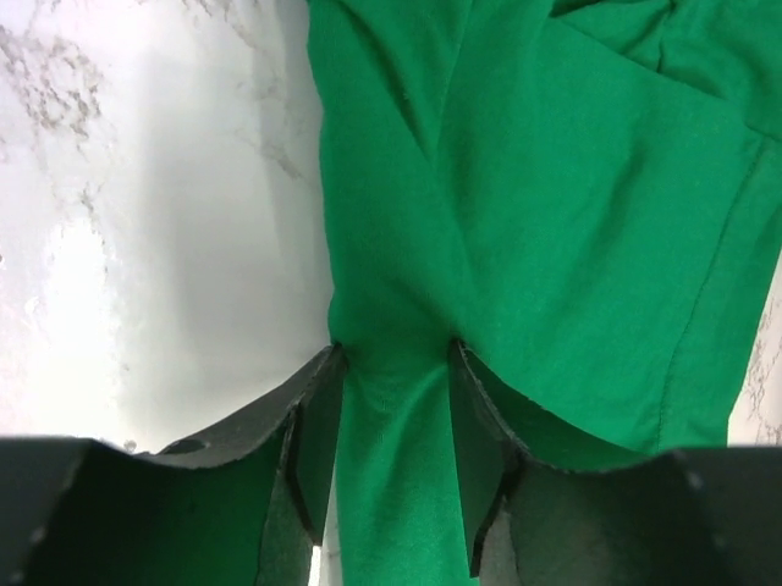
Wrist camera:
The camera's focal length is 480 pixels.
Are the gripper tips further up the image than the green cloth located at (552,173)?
No.
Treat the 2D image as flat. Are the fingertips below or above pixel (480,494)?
Above.
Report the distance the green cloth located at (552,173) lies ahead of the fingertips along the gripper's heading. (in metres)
Approximately 0.051 m.
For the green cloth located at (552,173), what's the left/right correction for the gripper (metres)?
Right 0.053 m.
